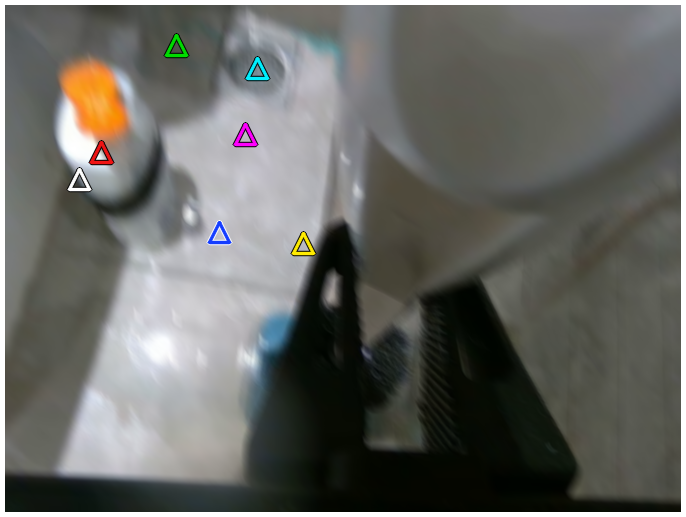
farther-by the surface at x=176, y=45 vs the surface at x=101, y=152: 0.283m
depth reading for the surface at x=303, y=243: 0.574m
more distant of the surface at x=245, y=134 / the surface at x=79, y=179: the surface at x=245, y=134
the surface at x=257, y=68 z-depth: 0.612m
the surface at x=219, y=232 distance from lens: 0.551m
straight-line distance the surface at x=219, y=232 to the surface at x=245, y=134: 0.136m
